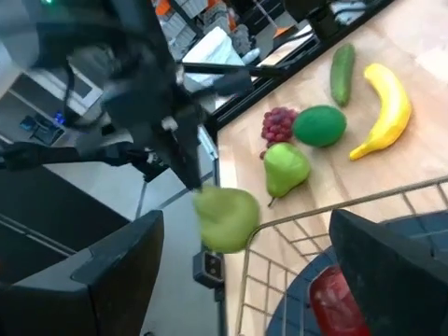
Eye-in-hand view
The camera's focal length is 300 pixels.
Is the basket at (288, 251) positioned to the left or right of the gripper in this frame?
right

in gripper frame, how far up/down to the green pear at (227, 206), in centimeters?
down: 10

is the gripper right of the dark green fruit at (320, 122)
No.

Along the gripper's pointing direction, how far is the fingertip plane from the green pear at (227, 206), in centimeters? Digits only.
20

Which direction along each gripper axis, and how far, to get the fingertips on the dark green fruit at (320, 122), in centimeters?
right: 15, then down: 4, then forward: 38

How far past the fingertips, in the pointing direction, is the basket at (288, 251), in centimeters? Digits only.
28

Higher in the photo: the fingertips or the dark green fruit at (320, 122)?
The dark green fruit at (320, 122).

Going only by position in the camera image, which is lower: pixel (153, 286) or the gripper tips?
Pixel (153, 286).

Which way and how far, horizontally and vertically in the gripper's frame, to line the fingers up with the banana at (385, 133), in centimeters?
right: 22, then down: 4

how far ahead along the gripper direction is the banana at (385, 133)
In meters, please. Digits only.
0.31

